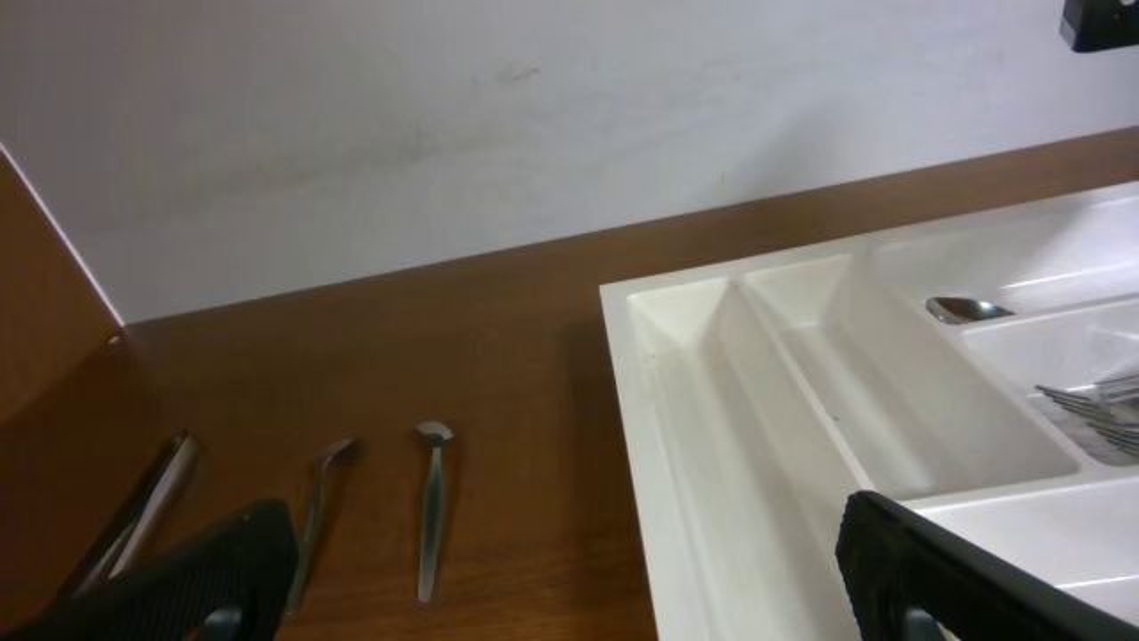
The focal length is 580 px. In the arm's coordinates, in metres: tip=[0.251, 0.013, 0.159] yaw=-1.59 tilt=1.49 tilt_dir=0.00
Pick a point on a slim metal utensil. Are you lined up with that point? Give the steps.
Slim metal utensil: at (433, 428)
Spot straight below the gripper: below the image
Error right in the image: about -0.129 m
Error up in the image: about 0.235 m
Image right, in the arm's axes = (cos(yaw), sin(yaw)) = (cos(-1.59), sin(-1.59)) = (-0.019, -1.000)
Image up, in the arm's axes = (-sin(yaw), cos(yaw)) = (1.000, -0.019)
Move = error right * image right + error up * image up = -0.129 * (-0.019, -1.000) + 0.235 * (1.000, -0.019) = (0.237, 0.125) m
Target = tip + move = (0.251, 0.013) + (0.237, 0.125) = (0.488, 0.138) m
Length of the move = sqrt(0.237^2 + 0.125^2) = 0.268 m
Lined up (within 0.02 m)? 0.268 >= 0.02, so no
